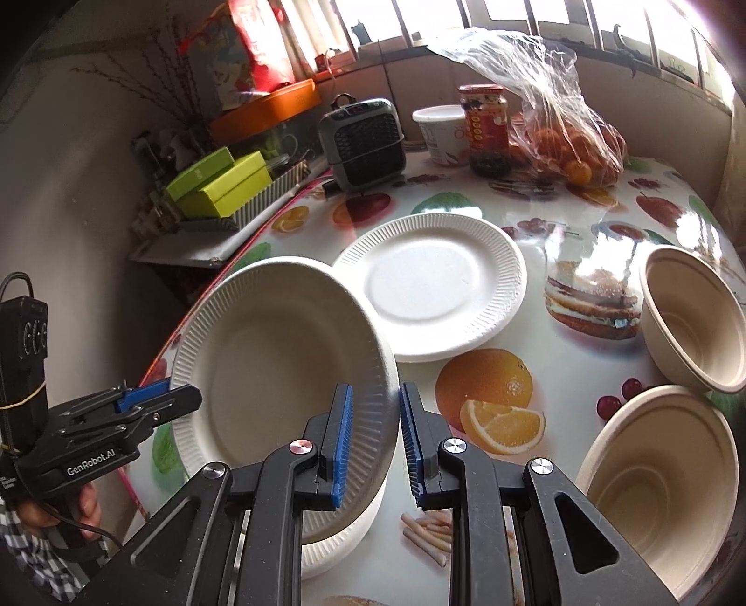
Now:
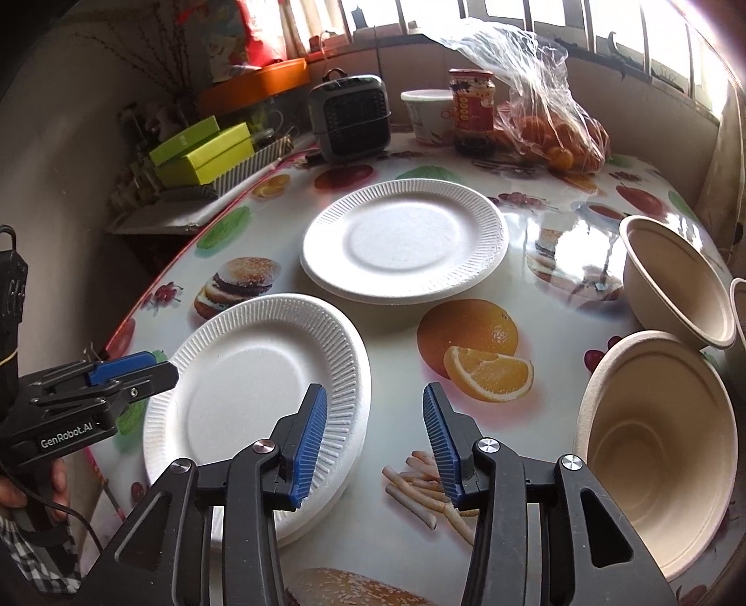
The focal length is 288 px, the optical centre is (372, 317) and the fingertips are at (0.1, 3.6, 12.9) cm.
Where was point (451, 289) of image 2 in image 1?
[470, 343]
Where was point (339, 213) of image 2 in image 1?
[358, 254]
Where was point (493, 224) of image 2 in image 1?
[510, 265]
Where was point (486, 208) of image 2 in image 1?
[504, 245]
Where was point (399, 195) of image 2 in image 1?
[417, 232]
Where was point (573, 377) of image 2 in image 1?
[584, 426]
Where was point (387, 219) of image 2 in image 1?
[405, 261]
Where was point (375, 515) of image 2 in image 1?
[393, 554]
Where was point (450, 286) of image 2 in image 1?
[468, 341]
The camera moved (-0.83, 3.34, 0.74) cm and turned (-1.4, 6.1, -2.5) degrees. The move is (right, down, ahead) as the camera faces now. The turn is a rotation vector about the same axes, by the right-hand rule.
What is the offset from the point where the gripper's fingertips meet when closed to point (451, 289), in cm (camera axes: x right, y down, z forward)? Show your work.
In image 1: (470, 343)
Lens distortion: small
Without the rotation = (470, 343) rotated by (1.4, -6.1, 2.5) degrees = (436, 339)
Shift in y = 339 − 289 = 50 px
Pixels from centre = 339 − 317 = 22 px
Depth = (focal length × move down − pixels from centre × move ahead) / shift = (288 × 3.34 − 22 × 0.74) / 50 = (961.92 − 16.28) / 50 = 945.64 / 50 = 18.9 cm
Right of the camera ≈ 5.4 cm
Down from the camera ≈ -1.9 cm
Offset = (right, down, depth) − fingertips = (5.4, -1.9, 18.9) − (0.1, 3.6, 12.9) = (5.3, -5.5, 6.0) cm
Between the fingers? no
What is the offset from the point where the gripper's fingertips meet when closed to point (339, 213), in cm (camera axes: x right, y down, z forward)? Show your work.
In image 1: (358, 254)
Lens distortion: too large to triangulate
Depth by eye ≈ 26.9 cm
Right of the camera ≈ -3.3 cm
Down from the camera ≈ -10.2 cm
Offset = (right, down, depth) − fingertips = (-3.3, -10.2, 26.9) − (0.1, 3.6, 12.9) = (-3.4, -13.8, 14.0) cm
Between the fingers? no
